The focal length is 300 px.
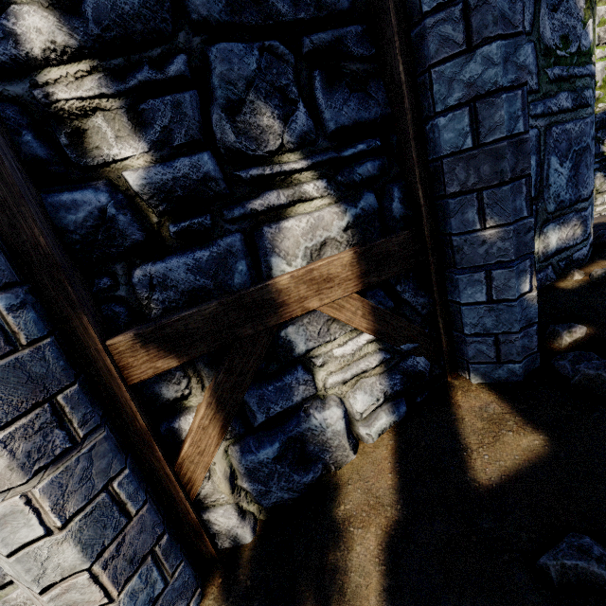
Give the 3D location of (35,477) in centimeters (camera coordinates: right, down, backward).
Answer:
(-113, 74, -128)

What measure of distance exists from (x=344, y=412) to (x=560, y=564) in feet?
4.08

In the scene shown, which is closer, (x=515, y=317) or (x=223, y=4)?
(x=223, y=4)

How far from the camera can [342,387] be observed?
220cm

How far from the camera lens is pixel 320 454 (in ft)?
7.07

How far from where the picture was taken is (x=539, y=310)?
2.73m

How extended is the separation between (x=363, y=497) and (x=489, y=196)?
6.82 ft

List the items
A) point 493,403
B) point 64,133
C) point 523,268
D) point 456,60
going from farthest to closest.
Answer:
point 493,403 > point 523,268 > point 456,60 > point 64,133

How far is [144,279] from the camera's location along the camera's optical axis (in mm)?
1735

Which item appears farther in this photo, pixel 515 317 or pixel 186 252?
pixel 515 317

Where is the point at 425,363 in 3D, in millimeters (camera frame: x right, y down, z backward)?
(972, 477, -2402)

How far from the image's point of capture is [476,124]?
1749 mm

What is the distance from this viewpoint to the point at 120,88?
1.54 meters

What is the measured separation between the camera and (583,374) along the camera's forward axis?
1950 mm

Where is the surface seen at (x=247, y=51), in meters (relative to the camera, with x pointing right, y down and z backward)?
(-0.30, -1.38, -1.66)

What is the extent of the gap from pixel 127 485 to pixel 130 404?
15.5 inches

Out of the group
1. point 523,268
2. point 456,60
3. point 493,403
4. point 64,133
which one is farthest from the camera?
point 493,403

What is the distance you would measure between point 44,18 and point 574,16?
12.3 ft

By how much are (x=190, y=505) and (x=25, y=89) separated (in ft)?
7.91

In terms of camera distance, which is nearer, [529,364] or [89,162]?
[89,162]

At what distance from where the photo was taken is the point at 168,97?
161 cm

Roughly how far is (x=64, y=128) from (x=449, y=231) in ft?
7.56

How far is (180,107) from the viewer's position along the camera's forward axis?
64.1 inches
